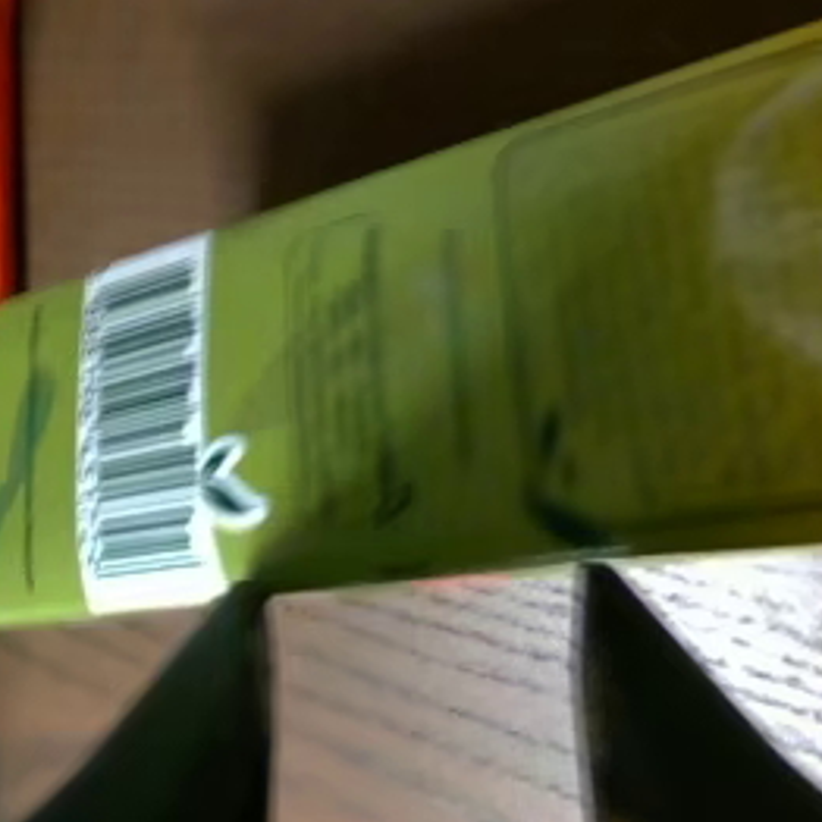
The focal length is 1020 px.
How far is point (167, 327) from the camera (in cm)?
12.2
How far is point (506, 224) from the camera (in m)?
0.101
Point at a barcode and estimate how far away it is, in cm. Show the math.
Location: (142, 522)
Endpoints: (136, 258), (152, 606)
Size in the image = √((152 - 136)² + (606 - 258)²) = 348 px
True size ≈ 4.2 cm
Depth = focal length · true size / size in the image = 1020 · 4.2 / 348 = 12.3 cm
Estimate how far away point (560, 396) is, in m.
0.095
